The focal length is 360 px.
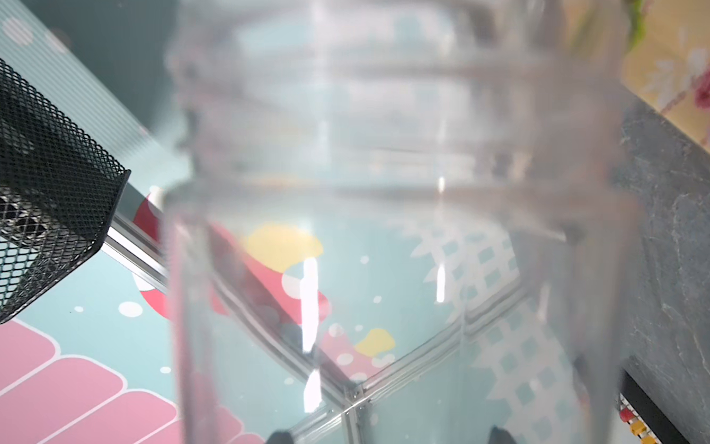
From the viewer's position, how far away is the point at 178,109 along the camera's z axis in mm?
398

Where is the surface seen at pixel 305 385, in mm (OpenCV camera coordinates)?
(-15, 49, 111)

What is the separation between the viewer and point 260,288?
0.130 meters

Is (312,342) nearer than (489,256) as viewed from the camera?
Yes

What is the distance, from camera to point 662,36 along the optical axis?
0.455 feet

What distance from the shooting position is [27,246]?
253 millimetres

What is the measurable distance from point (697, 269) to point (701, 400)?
13.6 cm

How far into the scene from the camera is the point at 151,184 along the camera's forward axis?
43.3cm

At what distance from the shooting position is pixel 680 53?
0.134m

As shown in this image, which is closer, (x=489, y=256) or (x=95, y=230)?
(x=489, y=256)

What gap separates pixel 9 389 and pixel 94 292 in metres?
0.217

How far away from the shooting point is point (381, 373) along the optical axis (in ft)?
0.374

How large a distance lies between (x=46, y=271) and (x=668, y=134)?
1.248 ft

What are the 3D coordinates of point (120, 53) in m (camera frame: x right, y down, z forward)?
(-0.217, -0.145, 0.366)

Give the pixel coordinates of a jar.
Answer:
[397, 189]

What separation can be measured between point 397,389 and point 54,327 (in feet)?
1.901

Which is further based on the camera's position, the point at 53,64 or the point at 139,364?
the point at 139,364

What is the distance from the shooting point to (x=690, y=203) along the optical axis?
168mm
